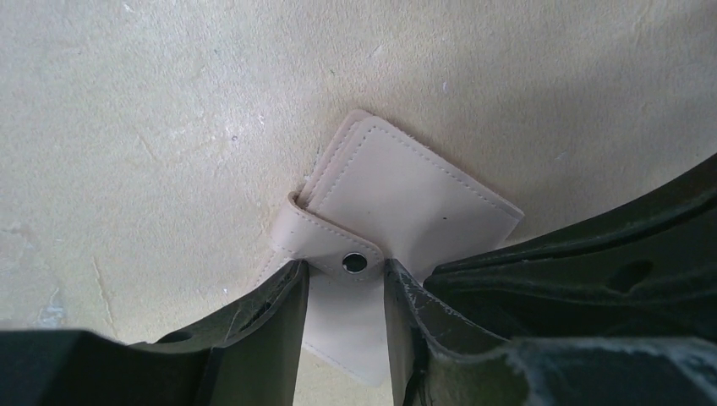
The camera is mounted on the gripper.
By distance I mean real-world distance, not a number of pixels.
Straight-line distance, pixel 605,178 to pixel 234,214: 155 mm.
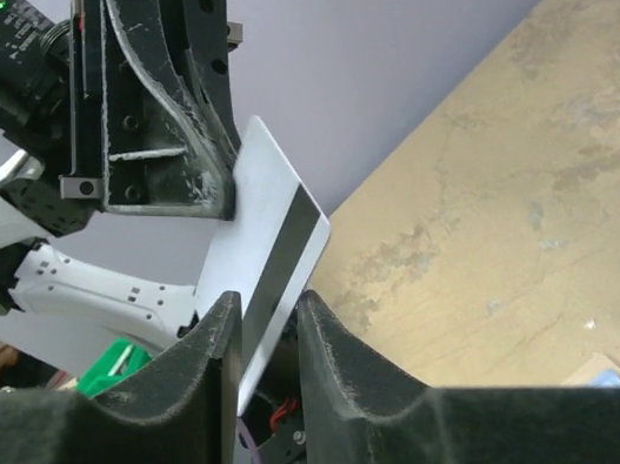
Straight-line distance, pixel 480,27 to pixel 240,260: 667 mm.
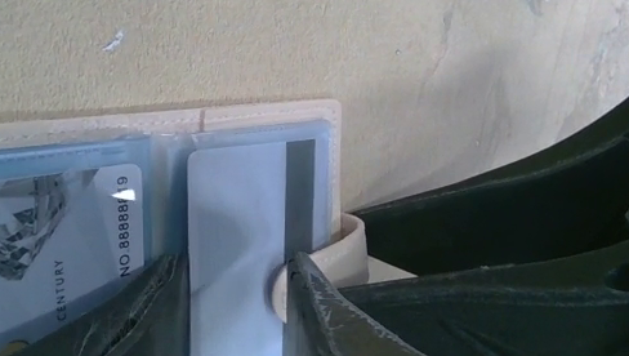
Straight-line distance, pixel 151,284 to pixel 520,210: 125 mm.
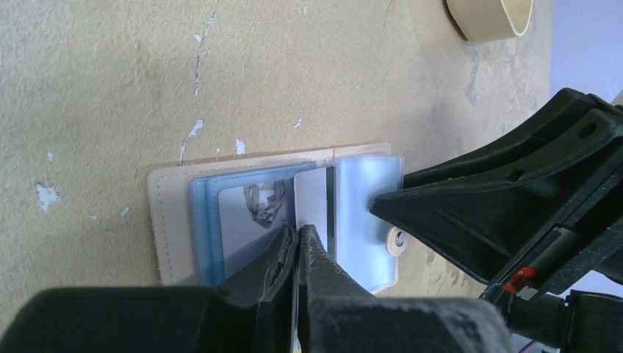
Straight-line distance, pixel 134,119 to pixel 495,194: 168 mm.
